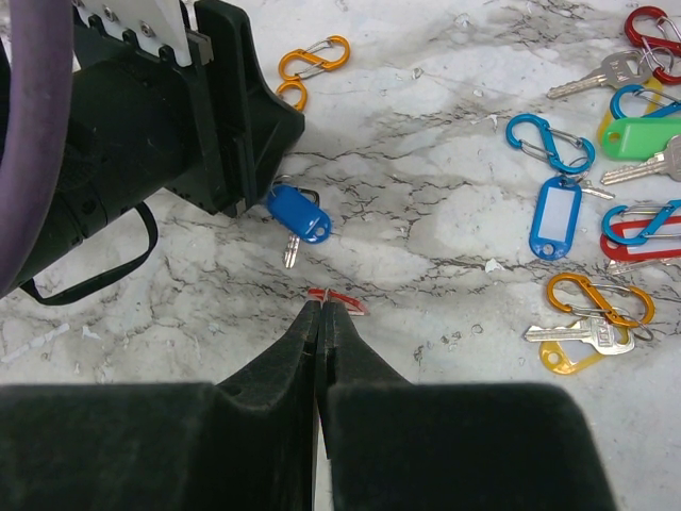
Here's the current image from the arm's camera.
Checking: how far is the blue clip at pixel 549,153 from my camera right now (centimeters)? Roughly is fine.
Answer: about 24 centimetres
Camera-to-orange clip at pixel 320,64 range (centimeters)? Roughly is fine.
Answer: about 28 centimetres
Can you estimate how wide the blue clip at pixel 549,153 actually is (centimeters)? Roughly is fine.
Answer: about 2 centimetres
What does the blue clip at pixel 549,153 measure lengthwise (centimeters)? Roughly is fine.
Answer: about 5 centimetres
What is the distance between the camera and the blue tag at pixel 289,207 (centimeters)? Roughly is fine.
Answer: about 27 centimetres
